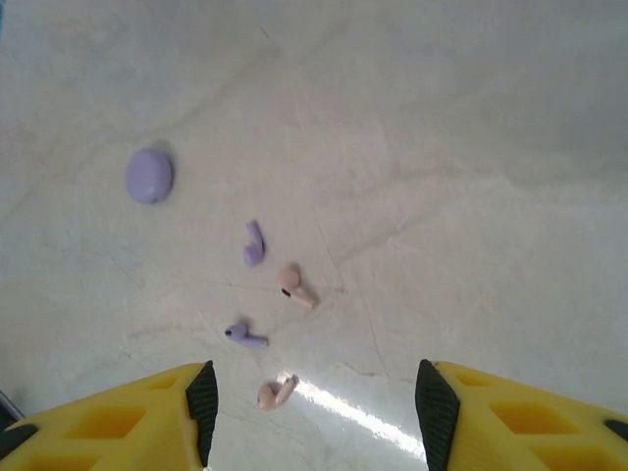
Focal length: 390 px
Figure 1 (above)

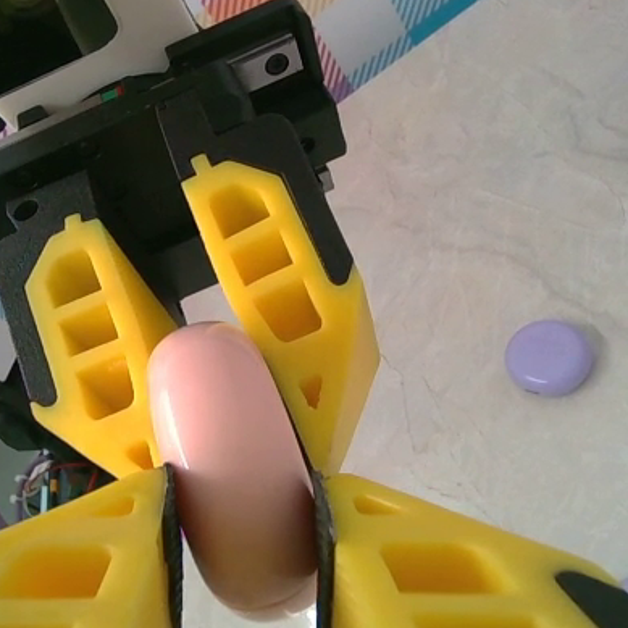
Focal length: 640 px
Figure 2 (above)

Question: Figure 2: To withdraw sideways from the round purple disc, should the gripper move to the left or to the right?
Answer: Left.

